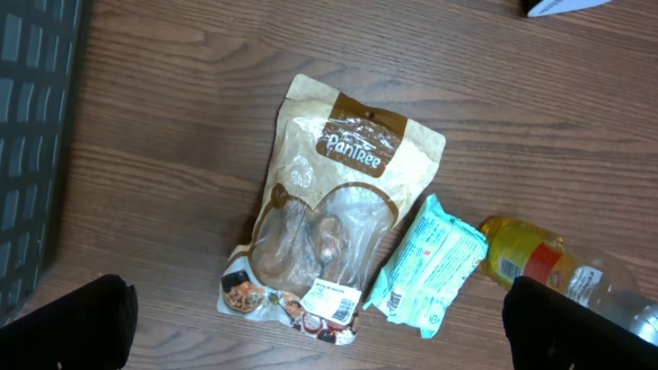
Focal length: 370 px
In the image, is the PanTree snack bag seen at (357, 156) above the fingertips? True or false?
True.
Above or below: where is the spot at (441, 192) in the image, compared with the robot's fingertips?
In the image, the spot at (441, 192) is above the robot's fingertips.
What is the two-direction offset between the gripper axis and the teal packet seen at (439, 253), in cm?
The in-plane displacement from the gripper axis to the teal packet seen at (439, 253) amounts to 12.1 cm to the right and 14.6 cm down.
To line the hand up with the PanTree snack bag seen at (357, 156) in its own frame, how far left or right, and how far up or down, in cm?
It's 4.4 cm to the right and 6.4 cm down.
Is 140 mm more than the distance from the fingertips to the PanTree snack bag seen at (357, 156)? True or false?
False.
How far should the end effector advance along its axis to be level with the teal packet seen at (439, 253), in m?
About 0.197 m along the axis.
